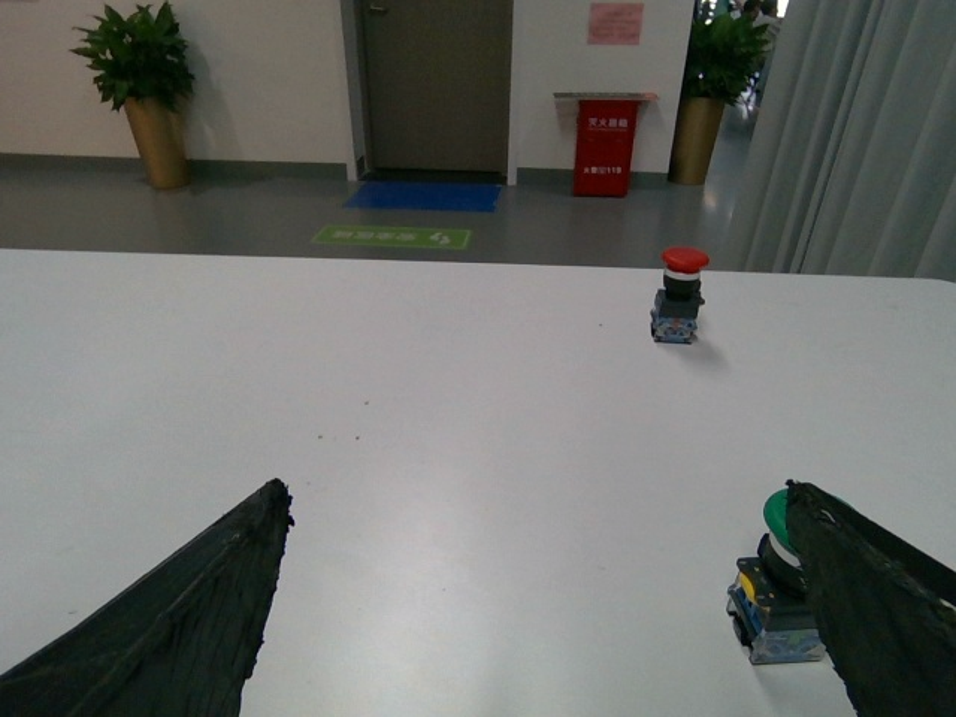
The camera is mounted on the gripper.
Prompt: Would shifting the red button seen at x=681, y=296 to the right be the way to align it with the stationary gripper?
Response: no

Prompt: Destination is the green button seen at x=762, y=605. Moving the red button seen at x=681, y=296 there: closer to the camera or farther from the camera?
Response: closer

Prompt: is the green button seen at x=762, y=605 on the right or left of the robot hand in this shot?
Response: right

